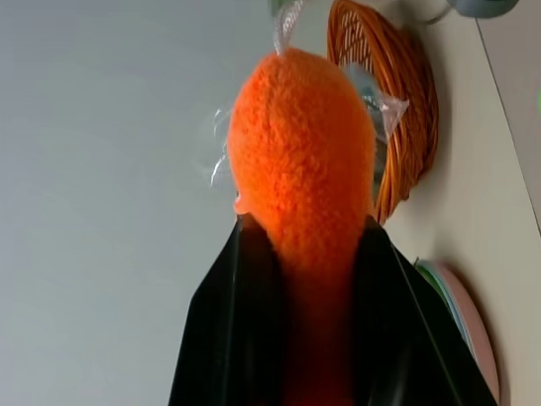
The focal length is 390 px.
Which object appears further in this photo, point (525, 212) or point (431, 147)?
point (431, 147)

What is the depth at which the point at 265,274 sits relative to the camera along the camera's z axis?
0.226 ft

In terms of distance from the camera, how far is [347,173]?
0.238ft

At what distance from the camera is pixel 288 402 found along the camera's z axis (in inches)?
2.81

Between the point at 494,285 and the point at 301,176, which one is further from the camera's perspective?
the point at 494,285

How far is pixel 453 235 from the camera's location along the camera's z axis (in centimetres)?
39.6

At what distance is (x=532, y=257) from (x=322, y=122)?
0.916ft

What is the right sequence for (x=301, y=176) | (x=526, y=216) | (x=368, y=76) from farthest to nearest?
(x=368, y=76) → (x=526, y=216) → (x=301, y=176)

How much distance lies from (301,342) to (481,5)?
186 millimetres

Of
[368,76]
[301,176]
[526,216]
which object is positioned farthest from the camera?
[368,76]

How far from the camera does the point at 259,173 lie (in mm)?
73

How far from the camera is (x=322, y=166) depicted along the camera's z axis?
0.070 meters

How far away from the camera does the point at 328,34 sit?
20.02 inches

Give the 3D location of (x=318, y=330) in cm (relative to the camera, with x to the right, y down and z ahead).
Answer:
(0.9, 2.3, 7.2)

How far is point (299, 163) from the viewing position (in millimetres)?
70

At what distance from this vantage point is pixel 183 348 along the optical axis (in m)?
0.061

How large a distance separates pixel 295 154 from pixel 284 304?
0.090 feet

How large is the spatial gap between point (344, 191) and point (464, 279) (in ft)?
1.224

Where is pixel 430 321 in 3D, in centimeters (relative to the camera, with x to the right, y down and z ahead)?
(2.6, 1.9, 6.4)

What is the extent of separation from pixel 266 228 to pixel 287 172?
0.012 meters

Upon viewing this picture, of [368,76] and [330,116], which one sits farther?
[368,76]

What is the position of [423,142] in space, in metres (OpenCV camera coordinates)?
(0.143, -0.057, 0.365)

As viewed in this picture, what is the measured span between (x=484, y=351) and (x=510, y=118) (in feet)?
0.654
